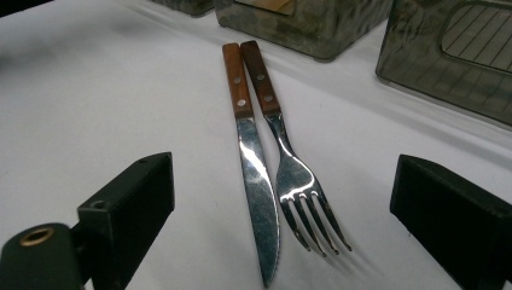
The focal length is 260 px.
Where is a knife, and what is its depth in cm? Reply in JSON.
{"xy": [259, 190], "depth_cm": 14.5}
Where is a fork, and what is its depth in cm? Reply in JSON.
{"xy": [297, 184], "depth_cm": 14.5}
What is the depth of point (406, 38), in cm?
16.3
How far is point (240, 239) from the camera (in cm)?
12.9
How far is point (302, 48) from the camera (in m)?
0.226
